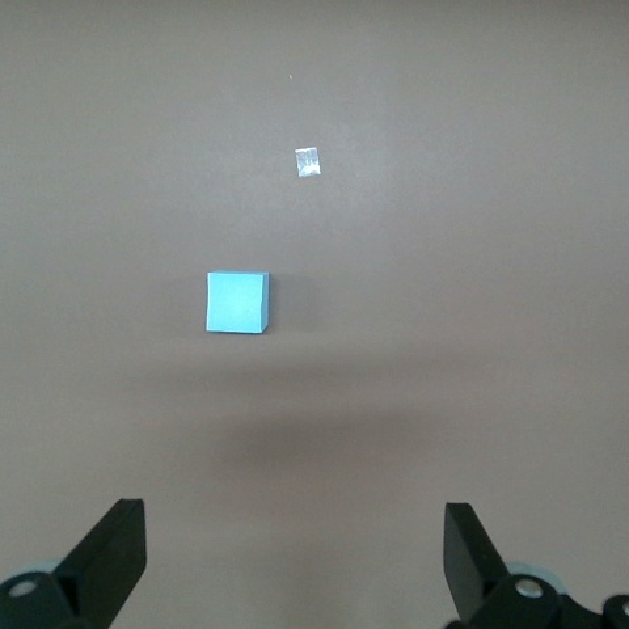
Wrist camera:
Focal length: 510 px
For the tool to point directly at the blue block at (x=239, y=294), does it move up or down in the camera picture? up
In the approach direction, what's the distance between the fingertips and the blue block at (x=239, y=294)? 38.1 centimeters
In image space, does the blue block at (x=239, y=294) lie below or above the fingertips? above
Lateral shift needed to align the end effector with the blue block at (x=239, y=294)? left: 8.6 centimeters
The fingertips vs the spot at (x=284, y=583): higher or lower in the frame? higher
